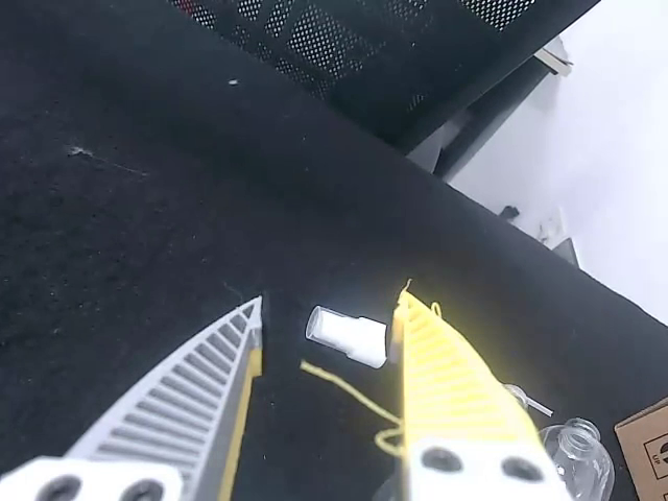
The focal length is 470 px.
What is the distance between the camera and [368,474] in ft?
0.695

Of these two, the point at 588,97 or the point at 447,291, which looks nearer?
the point at 447,291

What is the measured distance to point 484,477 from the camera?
0.073m

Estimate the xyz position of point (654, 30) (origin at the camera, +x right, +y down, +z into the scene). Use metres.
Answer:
(1.049, -0.675, 1.486)

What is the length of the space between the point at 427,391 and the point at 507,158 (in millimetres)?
1988

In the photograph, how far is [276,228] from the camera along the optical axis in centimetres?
28.3

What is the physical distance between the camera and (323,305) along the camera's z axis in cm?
26.2

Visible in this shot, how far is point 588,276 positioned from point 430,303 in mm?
216

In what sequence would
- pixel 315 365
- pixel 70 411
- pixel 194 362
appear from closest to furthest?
1. pixel 194 362
2. pixel 70 411
3. pixel 315 365

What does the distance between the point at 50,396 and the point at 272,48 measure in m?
0.417

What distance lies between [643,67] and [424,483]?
6.128 feet

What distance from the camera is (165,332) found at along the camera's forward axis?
0.686ft

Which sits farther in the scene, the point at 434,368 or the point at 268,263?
the point at 268,263

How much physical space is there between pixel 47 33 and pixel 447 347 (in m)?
0.320

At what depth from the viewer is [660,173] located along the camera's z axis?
4.582ft

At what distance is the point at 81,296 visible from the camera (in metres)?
0.201

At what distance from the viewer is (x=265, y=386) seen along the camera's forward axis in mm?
215

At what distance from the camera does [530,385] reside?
302 millimetres

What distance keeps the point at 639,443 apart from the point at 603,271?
124.6cm

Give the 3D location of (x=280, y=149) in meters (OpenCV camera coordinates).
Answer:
(-0.030, -0.067, 0.336)

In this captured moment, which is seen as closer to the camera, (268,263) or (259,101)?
(268,263)

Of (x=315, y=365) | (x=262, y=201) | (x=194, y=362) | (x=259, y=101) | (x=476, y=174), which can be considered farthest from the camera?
(x=476, y=174)

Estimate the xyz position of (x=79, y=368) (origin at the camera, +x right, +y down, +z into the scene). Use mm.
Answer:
(-93, 48, 183)
